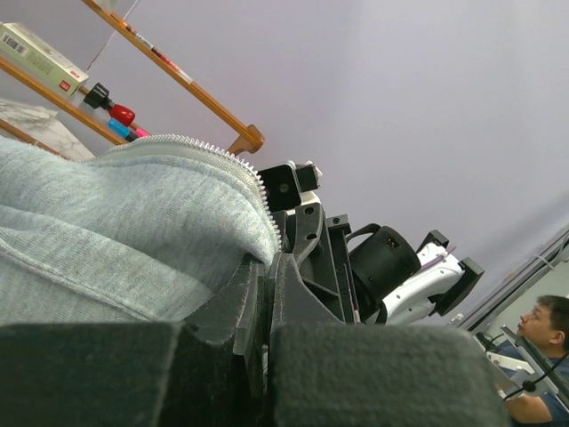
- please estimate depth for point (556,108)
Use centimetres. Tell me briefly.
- Around 73.0 cm.
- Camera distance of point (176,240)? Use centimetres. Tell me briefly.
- I'd estimate 12.9 cm.
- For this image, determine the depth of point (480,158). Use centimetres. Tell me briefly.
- Around 76.1 cm.
